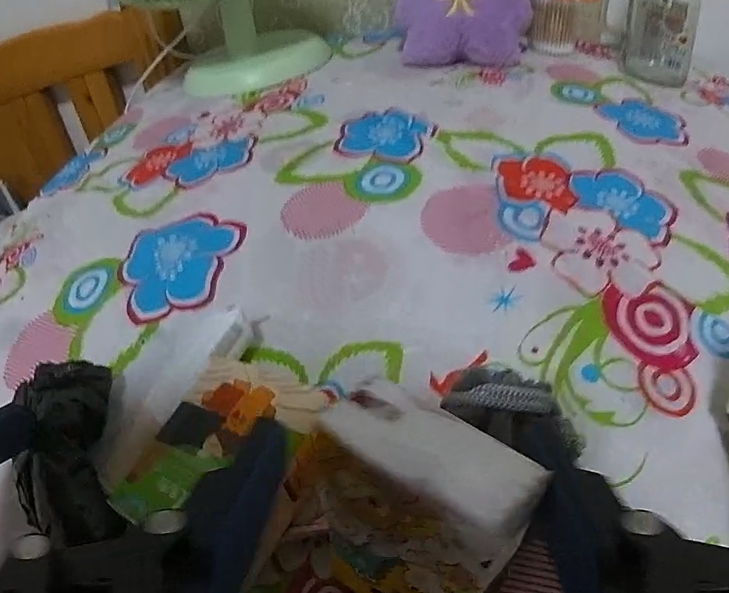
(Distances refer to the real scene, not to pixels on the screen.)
What distance separates the point at column 398, row 218 from the point at column 83, row 426?
roughly 19.4 cm
How much extra depth does the point at column 69, row 106 have over the point at column 606, row 527?
59.5 cm behind.
How far away from the viewer does the point at column 398, row 218 sit?
Looks like 26.7 cm.
what's the real distance the point at column 453, row 359 to the point at column 201, row 482
Roughly 13.1 cm in a straight line.
How big is the depth gap between the point at column 636, row 278 and the point at column 201, row 482?
12.7 cm more distance.
How long would a straight line from the point at column 636, row 278 to the point at column 69, row 106 be?
Straight line: 84.9 cm.
What's the distance to the point at column 83, row 426 from the camera position?
Somewhere near 17.1 cm.
Compute the depth of the point at column 453, row 359 in camera coordinates.
Depth: 19.7 cm.
